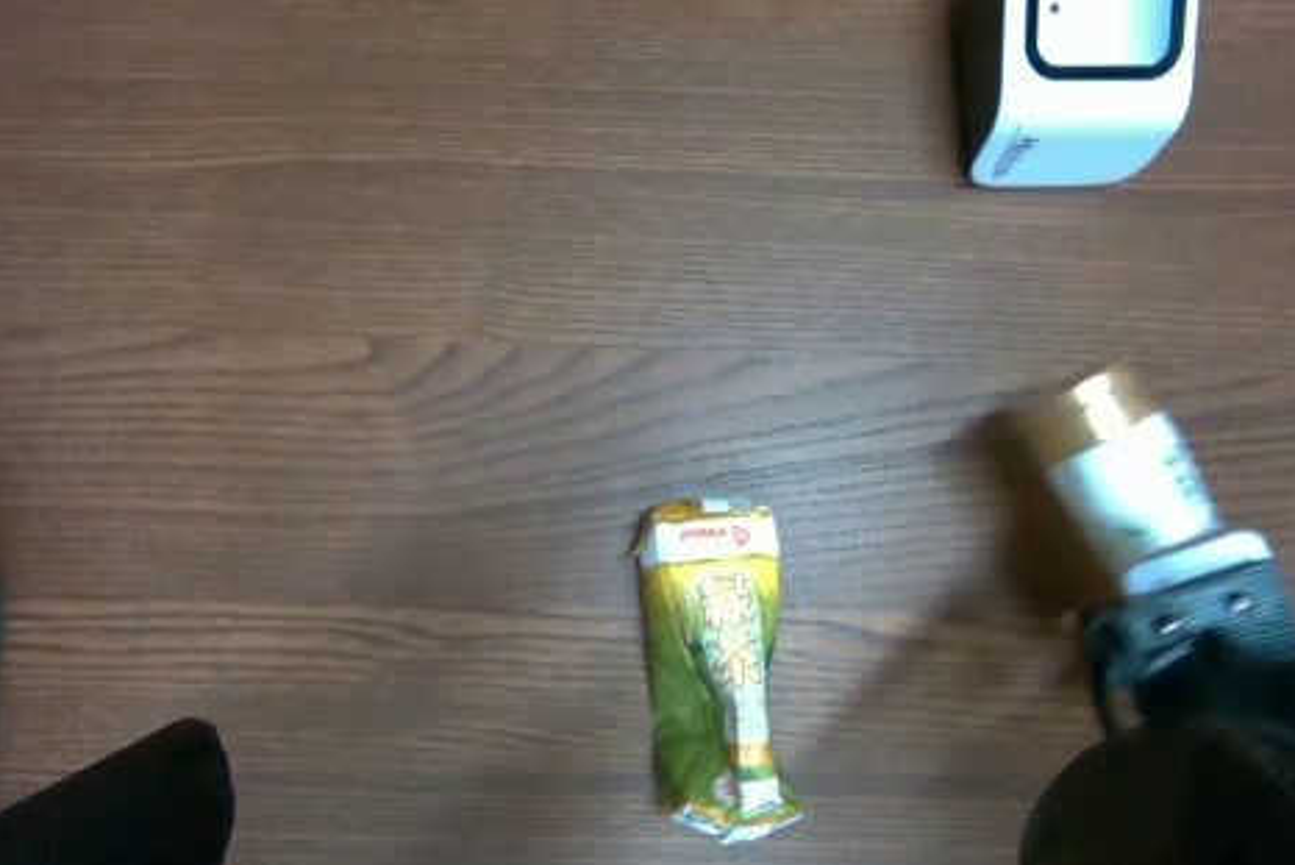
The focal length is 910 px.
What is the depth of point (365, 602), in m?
0.400
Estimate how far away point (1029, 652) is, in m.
0.418
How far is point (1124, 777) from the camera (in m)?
0.219
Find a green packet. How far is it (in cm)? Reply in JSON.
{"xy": [712, 560], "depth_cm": 37.1}
